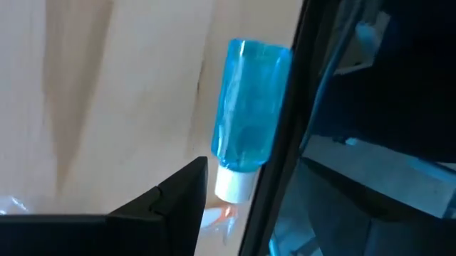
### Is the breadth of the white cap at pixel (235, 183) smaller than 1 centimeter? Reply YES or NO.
NO

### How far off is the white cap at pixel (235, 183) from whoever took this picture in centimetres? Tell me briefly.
Roughly 13.7 centimeters.

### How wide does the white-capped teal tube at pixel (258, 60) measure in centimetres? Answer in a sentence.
It's about 3.4 centimeters across.

